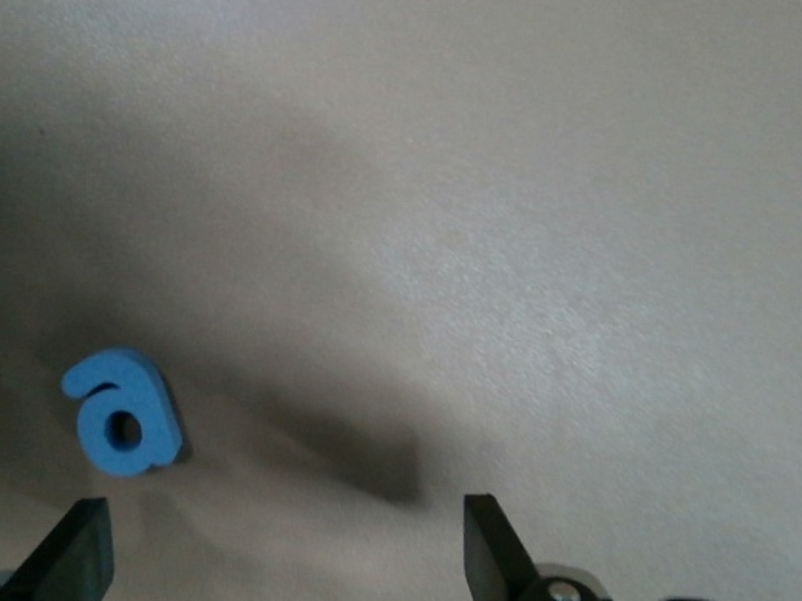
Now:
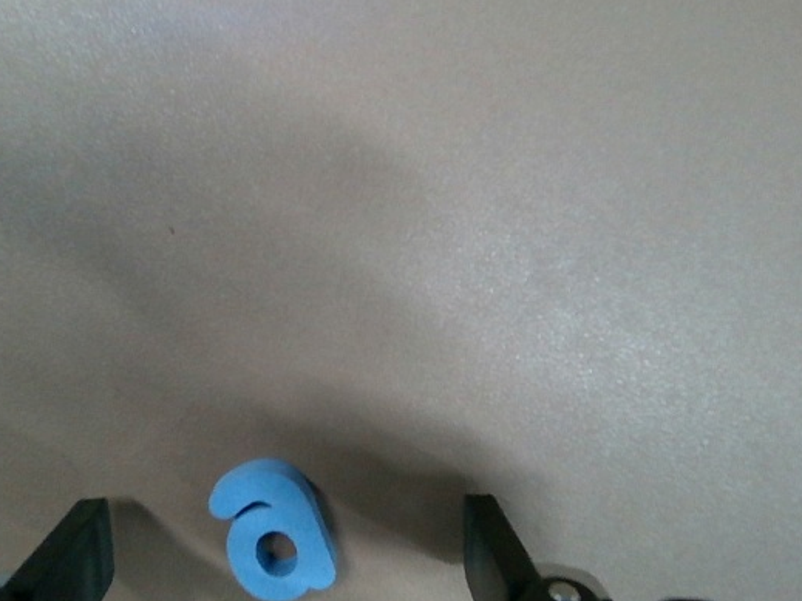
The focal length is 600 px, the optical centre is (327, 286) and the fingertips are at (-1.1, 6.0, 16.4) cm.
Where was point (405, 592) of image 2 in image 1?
[260, 487]
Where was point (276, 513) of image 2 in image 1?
[124, 394]
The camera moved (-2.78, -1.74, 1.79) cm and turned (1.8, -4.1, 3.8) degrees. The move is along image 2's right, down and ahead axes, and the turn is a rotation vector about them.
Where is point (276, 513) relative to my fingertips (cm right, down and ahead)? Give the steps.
Same point in image 1: (124, 394)
Lens distortion: small
With the camera's turn undone = (124, 394) rotated by (-1.8, 4.1, -3.8) degrees = (178, 423)
Parallax in x = 178 - 276 = -98 px
Pixels from centre = 178 - 327 = -149 px
Depth = (focal length × move right - pixels from centre × move ahead) / parallax = (600 × (-2.78) - (-149) × 1.79) / (-98) = (-1668 - (-266.71)) / (-98) = -1401.29 / (-98) = 14.3 cm
Right of the camera = (x - centre x) × depth / focal length = (276 - 327) × 14.3 / 600 = -1.2 cm
Down from the camera = (y - centre y) × depth / focal length = (513 - 286) × 14.3 / 600 = 5.4 cm
Offset = (right, down, depth) - fingertips = (-1.2, 5.4, 14.3) - (-1.1, 6.0, 16.4) = (-0.1, -0.6, -2.1) cm
Would the fingertips close on that exact spot? yes
